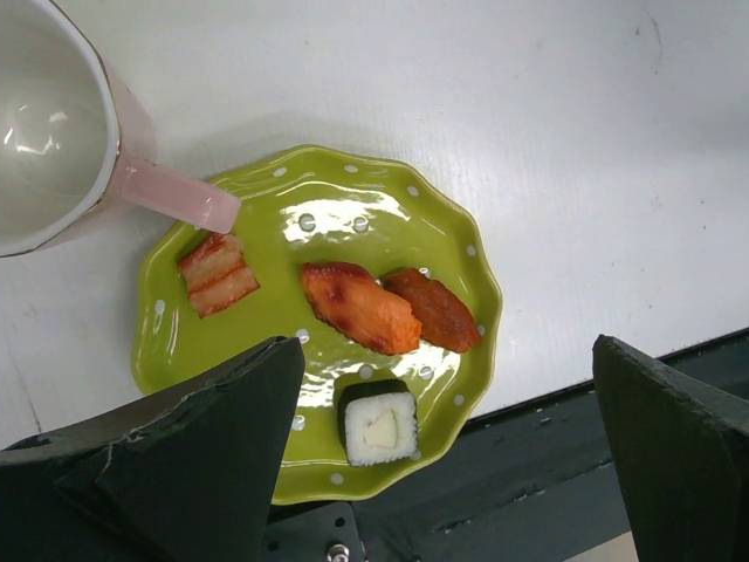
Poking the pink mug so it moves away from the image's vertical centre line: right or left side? right
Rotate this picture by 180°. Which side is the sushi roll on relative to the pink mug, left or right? left
